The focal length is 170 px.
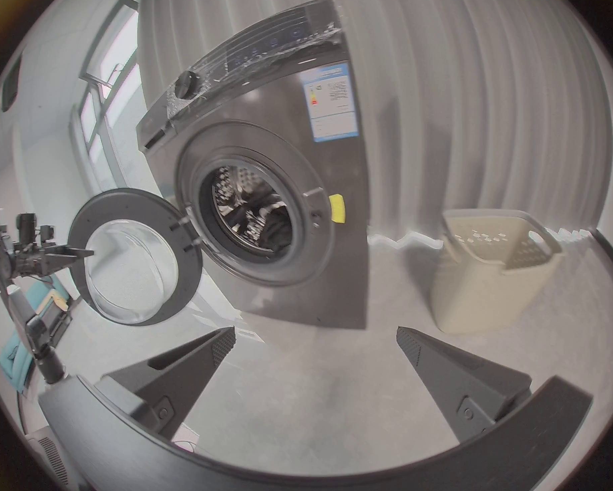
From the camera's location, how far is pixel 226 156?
1.022ft

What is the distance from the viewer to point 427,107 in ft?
1.638

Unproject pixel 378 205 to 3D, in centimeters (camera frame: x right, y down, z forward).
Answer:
(36.2, -20.5, 82.5)

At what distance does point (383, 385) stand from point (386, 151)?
873 mm

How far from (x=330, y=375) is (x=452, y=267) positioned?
1.593ft

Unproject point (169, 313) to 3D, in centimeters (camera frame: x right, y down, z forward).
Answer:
(-46.5, 23.1, 47.3)

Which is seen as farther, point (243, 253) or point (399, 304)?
point (399, 304)

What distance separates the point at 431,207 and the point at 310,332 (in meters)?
0.819

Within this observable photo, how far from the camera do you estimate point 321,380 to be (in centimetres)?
46.4

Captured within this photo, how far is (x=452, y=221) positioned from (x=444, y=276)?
177 mm

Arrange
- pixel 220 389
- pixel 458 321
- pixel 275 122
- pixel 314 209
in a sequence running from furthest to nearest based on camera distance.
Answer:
pixel 220 389 > pixel 458 321 > pixel 314 209 > pixel 275 122

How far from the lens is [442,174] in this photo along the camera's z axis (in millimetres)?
635

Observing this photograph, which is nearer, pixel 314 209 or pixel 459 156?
pixel 314 209

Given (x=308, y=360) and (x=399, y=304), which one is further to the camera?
(x=399, y=304)

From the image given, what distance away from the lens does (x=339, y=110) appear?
8.24 inches

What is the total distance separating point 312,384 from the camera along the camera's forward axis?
45.8cm

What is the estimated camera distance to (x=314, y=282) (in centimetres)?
46.3

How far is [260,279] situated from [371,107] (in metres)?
0.787

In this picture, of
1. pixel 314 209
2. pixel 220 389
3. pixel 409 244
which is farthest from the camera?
pixel 409 244

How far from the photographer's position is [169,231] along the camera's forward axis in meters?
0.415

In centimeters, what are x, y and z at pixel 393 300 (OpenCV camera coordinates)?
(34.9, 22.3, 63.4)

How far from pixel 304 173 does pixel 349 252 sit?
186mm

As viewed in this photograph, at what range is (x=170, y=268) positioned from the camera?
443 mm
